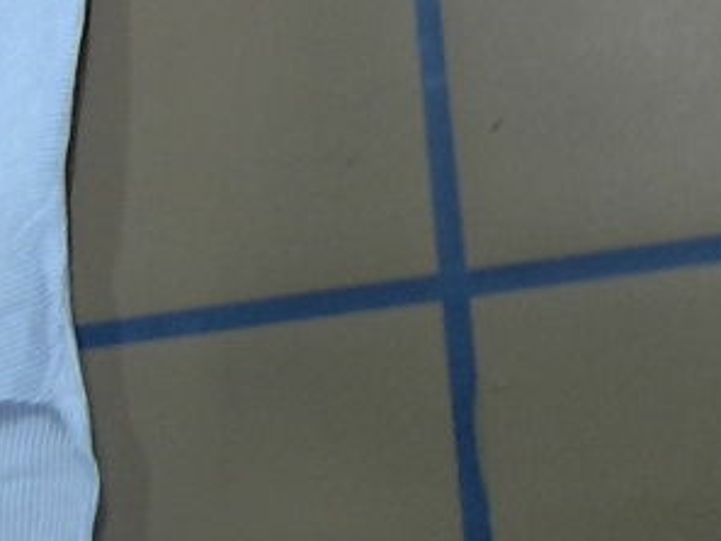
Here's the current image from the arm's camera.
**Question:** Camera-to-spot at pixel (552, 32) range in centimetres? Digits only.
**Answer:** 40.0

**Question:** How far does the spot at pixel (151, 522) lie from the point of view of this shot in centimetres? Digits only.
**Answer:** 39.4

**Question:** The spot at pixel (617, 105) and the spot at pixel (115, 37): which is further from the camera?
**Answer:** spot at pixel (115, 37)

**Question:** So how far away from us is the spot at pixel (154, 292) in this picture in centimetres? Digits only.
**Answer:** 41.6

